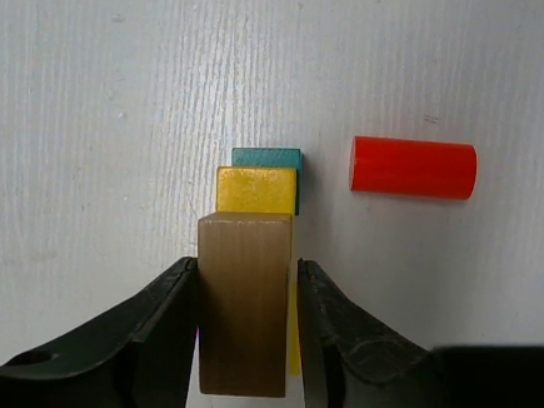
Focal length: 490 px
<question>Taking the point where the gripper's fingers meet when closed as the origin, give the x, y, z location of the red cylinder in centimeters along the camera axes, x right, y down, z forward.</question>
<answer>7.0, -3.6, 5.3</answer>
